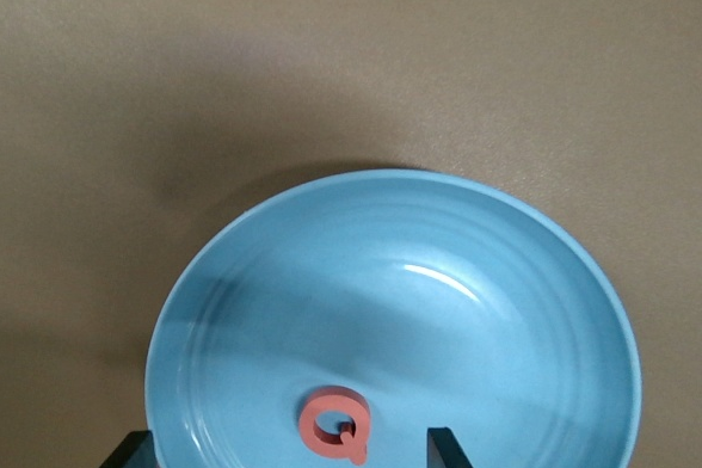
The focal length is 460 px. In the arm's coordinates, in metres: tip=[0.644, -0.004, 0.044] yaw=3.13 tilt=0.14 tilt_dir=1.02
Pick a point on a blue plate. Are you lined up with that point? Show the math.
Blue plate: at (422, 291)
Where the gripper would land: (304, 376)
Offset right in the picture ≈ 0.051 m
Offset up in the picture ≈ 0.040 m
Picture right, in the arm's axes = (cos(yaw), sin(yaw)) = (cos(3.13), sin(3.13)) = (-1.000, 0.012)
Picture up, in the arm's axes = (-sin(yaw), cos(yaw)) = (-0.012, -1.000)
Move = offset right × picture right + offset up × picture up = 0.051 × (-1.000, 0.012) + 0.040 × (-0.012, -1.000) = (-0.051, -0.039) m
New position = tip + move = (0.644, -0.004) + (-0.051, -0.039) = (0.593, -0.043) m
Distance to move = √((-0.051)² + (-0.039)²) = 0.064 m
Lined up (within 0.02 m)? 0.064 ≥ 0.02, so no
